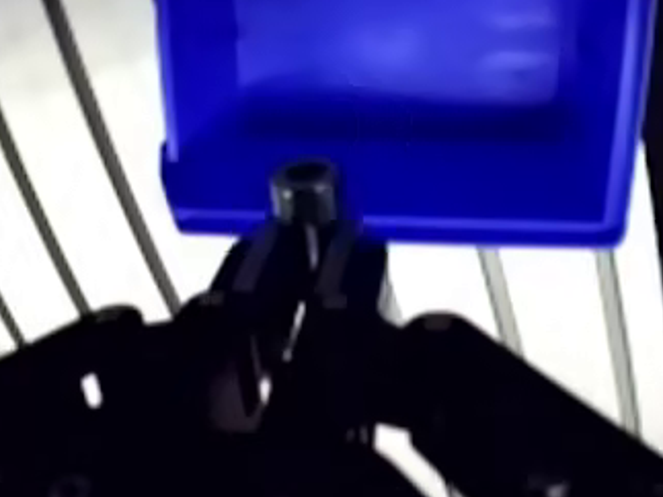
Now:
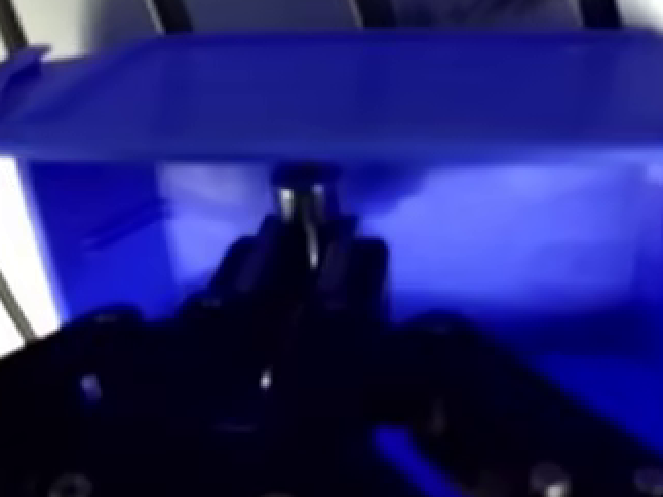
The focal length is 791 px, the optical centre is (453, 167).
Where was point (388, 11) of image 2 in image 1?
out of view
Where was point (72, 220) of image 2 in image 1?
[184, 21]
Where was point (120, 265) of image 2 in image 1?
[206, 63]
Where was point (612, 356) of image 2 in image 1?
[543, 139]
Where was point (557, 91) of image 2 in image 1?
out of view
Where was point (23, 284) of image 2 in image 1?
[110, 98]
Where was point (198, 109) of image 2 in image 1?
out of view
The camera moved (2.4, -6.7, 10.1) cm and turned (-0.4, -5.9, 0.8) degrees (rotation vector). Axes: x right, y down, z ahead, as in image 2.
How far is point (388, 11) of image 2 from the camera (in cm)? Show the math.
Match in image 1: out of view, so can't triangulate
Depth ≈ 18.7 cm
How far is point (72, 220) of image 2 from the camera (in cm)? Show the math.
Match in image 1: (184, 21)
Lens distortion: too large to triangulate
Depth ≈ 17.9 cm
